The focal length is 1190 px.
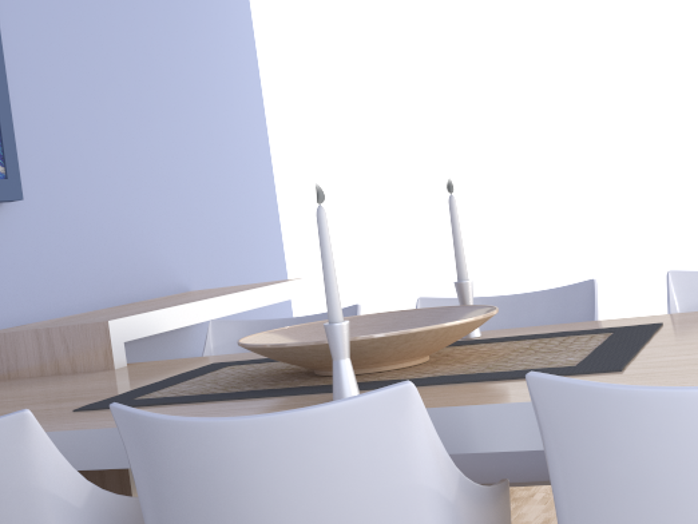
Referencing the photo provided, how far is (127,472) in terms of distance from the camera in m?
2.92

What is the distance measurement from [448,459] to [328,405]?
0.63 feet

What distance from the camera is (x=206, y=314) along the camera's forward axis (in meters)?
3.40

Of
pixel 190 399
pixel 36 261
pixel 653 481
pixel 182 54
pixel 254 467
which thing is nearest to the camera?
pixel 653 481

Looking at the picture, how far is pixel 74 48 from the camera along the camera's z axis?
12.3 ft

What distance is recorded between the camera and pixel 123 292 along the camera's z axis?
152 inches

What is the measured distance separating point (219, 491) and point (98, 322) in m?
1.49

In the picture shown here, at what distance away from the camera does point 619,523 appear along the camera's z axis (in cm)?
138

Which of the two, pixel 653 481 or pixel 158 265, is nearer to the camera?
pixel 653 481

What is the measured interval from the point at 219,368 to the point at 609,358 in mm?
939

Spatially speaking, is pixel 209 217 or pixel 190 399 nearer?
pixel 190 399

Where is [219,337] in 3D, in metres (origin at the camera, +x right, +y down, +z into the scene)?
(-0.35, 0.21, 3.20)

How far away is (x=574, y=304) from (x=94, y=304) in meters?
1.55

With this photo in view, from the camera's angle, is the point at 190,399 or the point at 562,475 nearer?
the point at 562,475

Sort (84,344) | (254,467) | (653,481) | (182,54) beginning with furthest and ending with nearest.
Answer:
(182,54) > (84,344) > (254,467) > (653,481)

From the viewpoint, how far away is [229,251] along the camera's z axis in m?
4.61

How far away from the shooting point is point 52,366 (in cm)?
298

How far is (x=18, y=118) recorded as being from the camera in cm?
341

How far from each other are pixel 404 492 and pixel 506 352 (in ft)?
2.61

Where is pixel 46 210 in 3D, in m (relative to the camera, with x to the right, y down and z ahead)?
(-0.91, -0.15, 3.50)

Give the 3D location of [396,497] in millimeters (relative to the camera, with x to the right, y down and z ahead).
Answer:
(57, 291, 1482)

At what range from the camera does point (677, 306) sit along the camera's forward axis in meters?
2.77

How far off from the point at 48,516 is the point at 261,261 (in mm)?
3206
